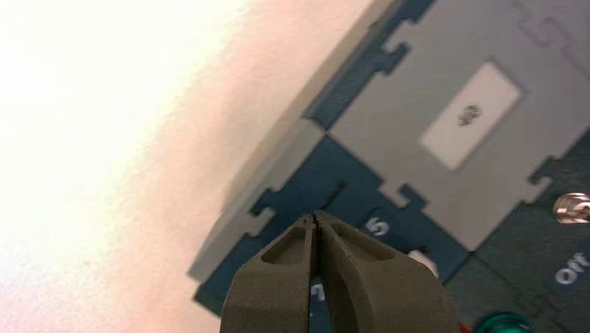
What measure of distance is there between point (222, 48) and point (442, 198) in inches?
6.81

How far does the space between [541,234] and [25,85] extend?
1.109 feet

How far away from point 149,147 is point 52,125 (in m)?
0.070

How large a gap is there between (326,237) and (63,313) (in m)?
0.262

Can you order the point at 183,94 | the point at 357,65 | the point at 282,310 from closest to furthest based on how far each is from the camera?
the point at 282,310
the point at 357,65
the point at 183,94

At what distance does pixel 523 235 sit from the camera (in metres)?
0.165

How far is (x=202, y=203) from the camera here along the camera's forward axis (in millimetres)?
244

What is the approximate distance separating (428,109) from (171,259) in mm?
215

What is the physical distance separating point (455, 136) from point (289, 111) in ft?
0.386

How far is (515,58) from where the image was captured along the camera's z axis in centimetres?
15.0

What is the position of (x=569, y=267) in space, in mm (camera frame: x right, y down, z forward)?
(147, 54, 169)

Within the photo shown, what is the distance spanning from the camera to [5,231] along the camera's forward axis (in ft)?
0.791

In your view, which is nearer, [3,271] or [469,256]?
[469,256]

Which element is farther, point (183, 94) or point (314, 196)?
point (183, 94)

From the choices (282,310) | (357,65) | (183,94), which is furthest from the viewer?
(183,94)

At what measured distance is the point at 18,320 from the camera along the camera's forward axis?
254 millimetres

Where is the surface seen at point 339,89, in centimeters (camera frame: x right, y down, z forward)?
(2.1, -3.6, 14.9)

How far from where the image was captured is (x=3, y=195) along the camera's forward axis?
9.30 inches

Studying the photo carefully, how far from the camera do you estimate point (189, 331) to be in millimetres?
262

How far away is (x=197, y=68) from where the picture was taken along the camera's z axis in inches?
8.94

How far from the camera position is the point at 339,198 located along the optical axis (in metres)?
0.157

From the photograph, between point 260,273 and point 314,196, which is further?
point 314,196

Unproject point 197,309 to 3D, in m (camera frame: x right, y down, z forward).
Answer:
(-0.080, 0.118, 0.259)
